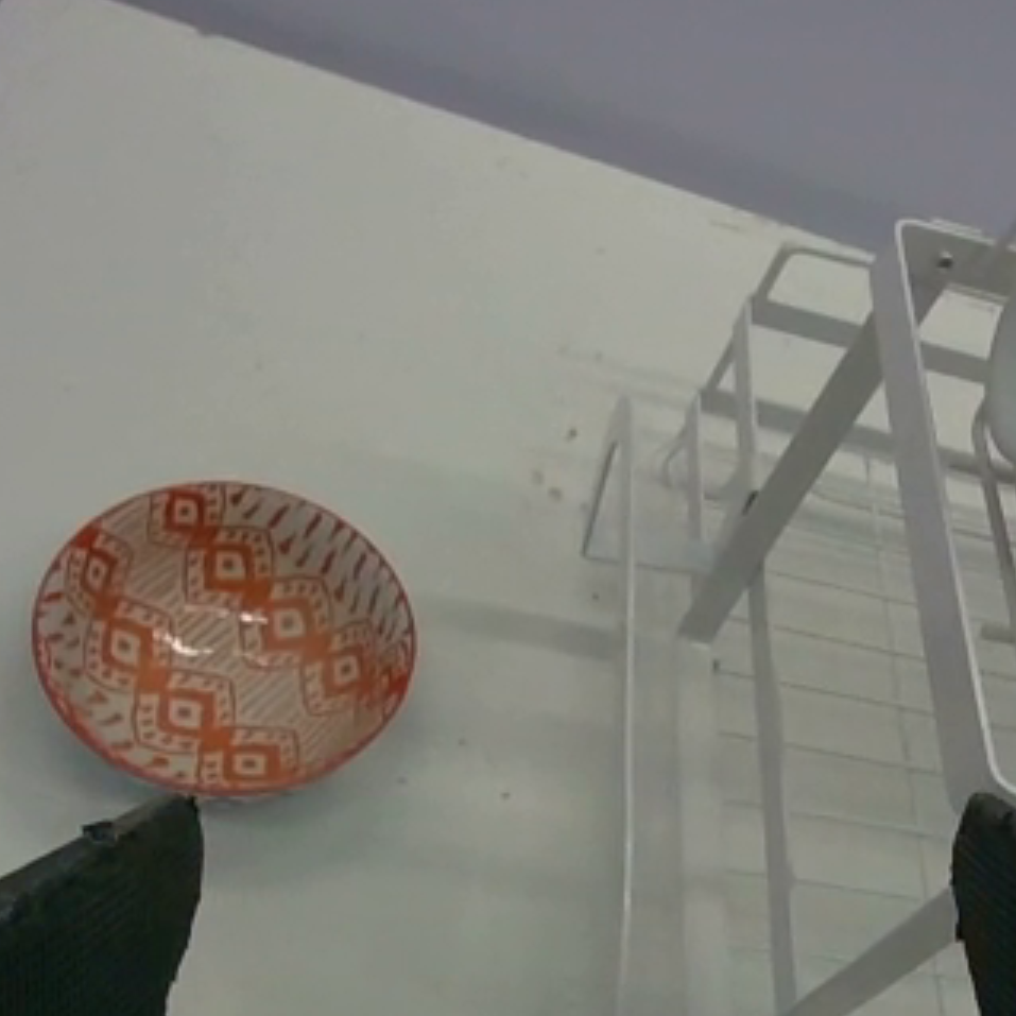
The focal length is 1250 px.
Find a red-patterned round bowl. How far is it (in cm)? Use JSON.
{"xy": [218, 622], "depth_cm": 44.2}
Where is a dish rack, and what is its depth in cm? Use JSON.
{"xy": [855, 651], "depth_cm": 54.5}
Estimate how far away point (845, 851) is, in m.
0.49
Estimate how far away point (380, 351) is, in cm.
55.2
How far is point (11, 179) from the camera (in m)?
0.54
